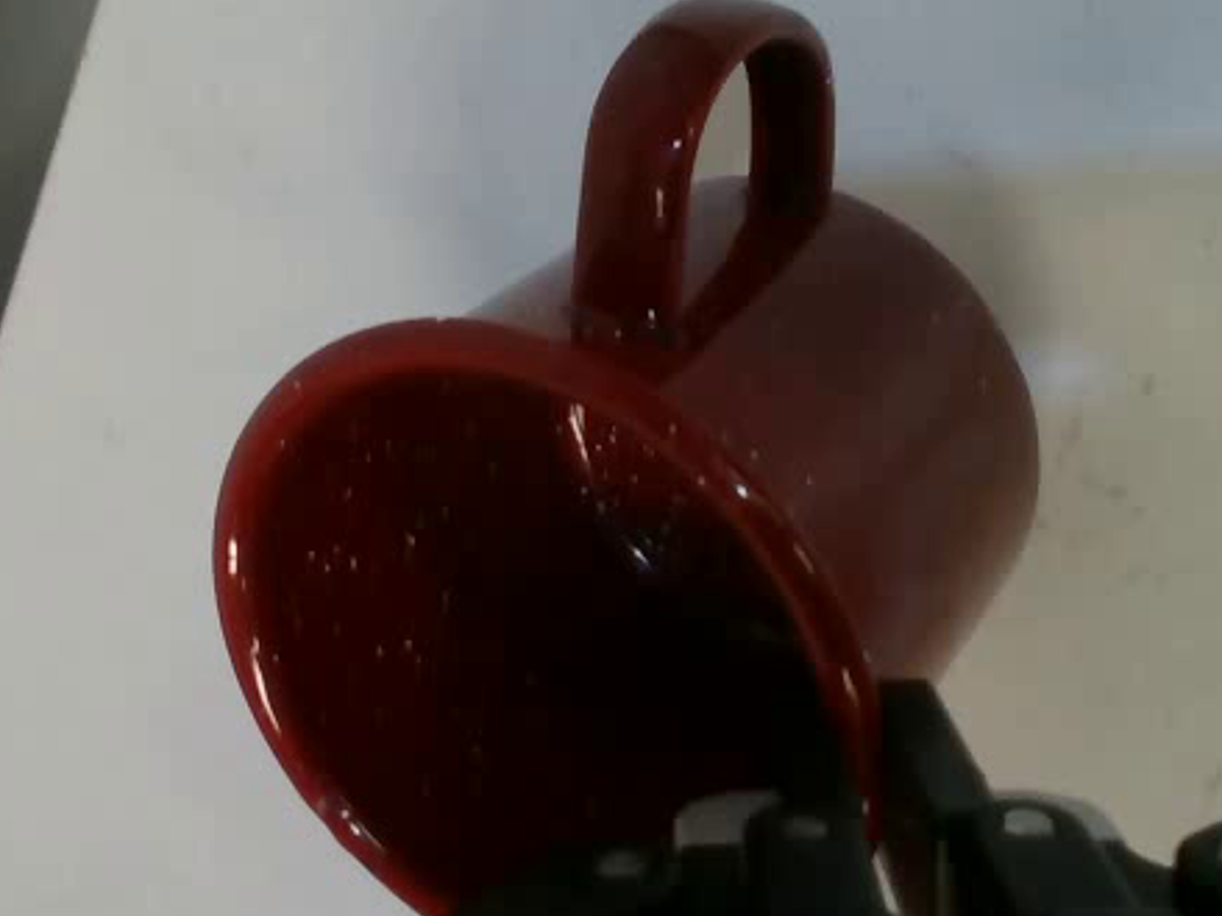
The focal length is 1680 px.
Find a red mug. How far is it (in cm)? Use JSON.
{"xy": [552, 547], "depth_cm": 25.4}
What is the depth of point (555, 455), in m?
0.26
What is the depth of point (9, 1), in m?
0.56
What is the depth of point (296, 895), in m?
0.38
